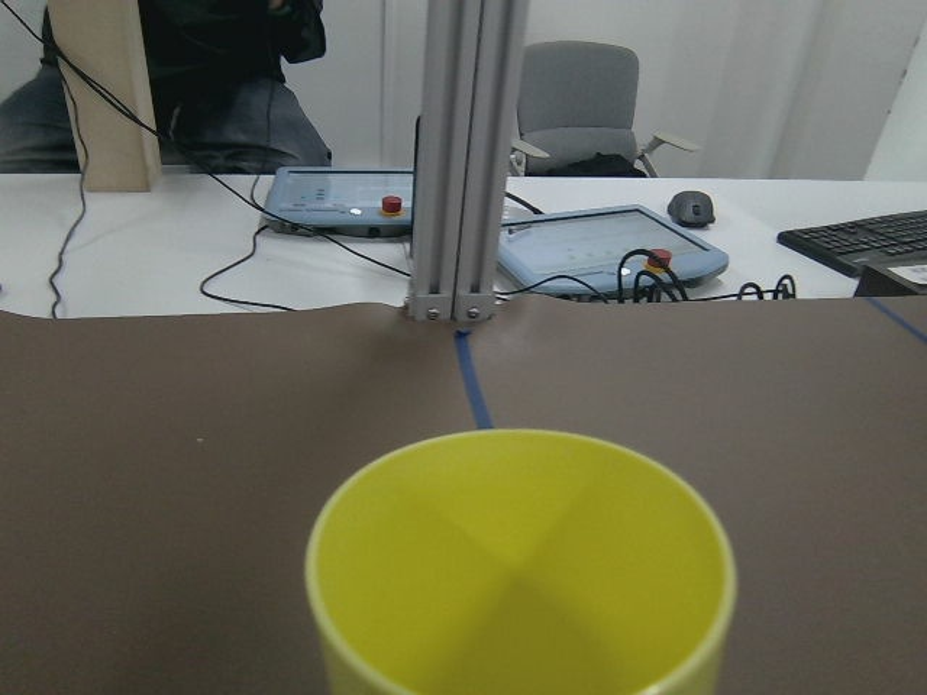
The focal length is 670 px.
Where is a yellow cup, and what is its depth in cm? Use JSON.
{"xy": [487, 561], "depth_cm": 15.7}
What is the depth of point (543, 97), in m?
2.04
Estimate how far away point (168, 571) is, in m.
0.32
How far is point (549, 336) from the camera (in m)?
0.53
